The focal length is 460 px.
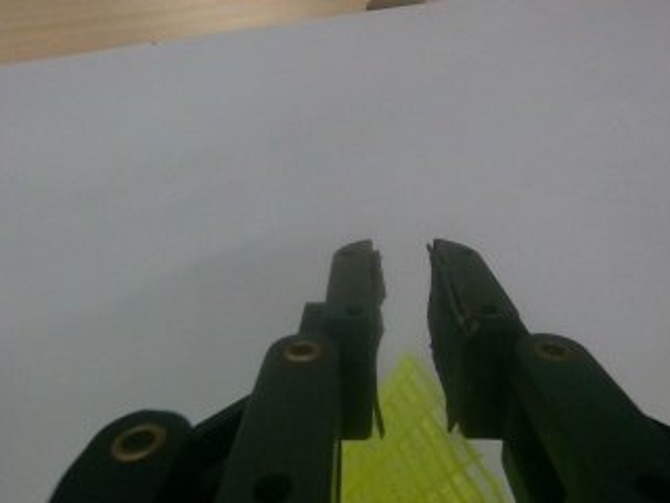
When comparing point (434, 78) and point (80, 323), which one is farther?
point (434, 78)

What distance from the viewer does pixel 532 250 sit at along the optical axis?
181 millimetres

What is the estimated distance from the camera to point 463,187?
19.4 centimetres

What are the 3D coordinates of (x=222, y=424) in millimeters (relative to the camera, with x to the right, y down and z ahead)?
(-17, 26, 70)

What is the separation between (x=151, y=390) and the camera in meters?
0.143

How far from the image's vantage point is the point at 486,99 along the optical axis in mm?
223

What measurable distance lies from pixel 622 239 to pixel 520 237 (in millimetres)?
48

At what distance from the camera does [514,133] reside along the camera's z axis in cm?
21.3

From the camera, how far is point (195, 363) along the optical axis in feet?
0.487

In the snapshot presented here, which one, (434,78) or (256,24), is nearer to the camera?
(434,78)

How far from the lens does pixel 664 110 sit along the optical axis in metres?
0.234

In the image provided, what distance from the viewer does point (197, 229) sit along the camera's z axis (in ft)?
0.564

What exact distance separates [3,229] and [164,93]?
3.30 inches

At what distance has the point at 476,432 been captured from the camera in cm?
7.9

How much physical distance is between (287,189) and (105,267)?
0.072 metres

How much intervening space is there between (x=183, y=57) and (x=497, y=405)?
207mm

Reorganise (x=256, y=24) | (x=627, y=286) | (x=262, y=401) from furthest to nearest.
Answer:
(x=256, y=24) > (x=627, y=286) > (x=262, y=401)

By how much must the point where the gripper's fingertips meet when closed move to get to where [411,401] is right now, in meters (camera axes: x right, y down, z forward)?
(0.009, 0.040, 0.029)

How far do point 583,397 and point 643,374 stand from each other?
5.13 inches

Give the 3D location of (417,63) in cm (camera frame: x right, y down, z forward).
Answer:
(4.3, -9.6, 23.1)

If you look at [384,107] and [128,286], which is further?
[384,107]

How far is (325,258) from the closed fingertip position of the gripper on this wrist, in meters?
0.061

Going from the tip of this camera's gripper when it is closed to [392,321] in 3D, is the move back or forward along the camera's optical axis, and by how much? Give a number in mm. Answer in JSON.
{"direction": "forward", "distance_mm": 48}

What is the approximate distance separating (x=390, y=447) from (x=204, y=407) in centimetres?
5.8

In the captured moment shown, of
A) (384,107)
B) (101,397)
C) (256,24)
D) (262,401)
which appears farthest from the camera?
(256,24)

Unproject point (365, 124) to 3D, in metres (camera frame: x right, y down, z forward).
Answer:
(0.014, -0.058, 0.206)

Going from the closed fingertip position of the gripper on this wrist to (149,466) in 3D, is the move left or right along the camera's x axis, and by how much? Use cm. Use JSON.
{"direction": "left", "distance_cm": 3.8}
